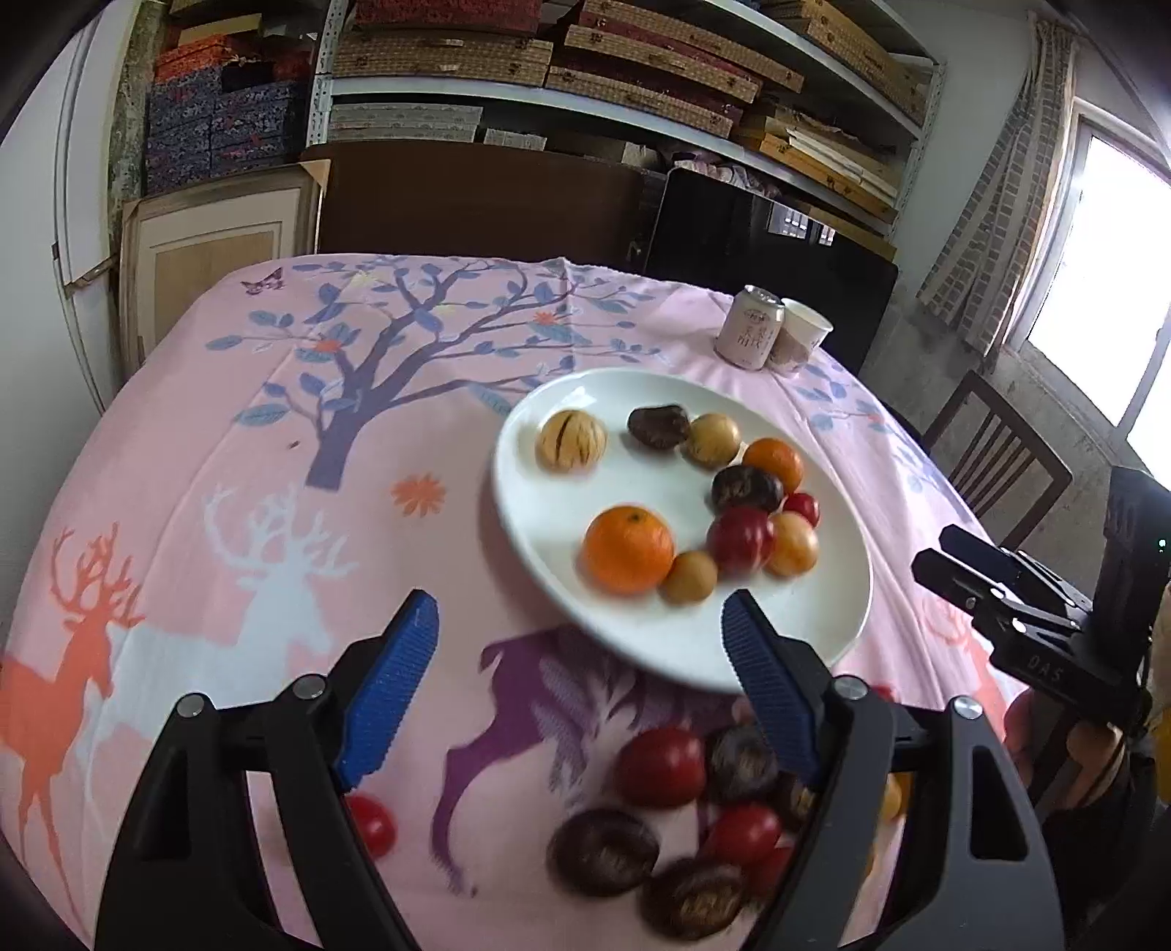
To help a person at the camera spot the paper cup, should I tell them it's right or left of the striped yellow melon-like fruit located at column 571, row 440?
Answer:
Right.
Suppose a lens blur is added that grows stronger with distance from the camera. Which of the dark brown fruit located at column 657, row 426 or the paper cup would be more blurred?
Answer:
The paper cup.
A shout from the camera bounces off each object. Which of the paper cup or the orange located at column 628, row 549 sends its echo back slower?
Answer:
The paper cup.
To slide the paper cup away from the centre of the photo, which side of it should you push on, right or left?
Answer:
Left.
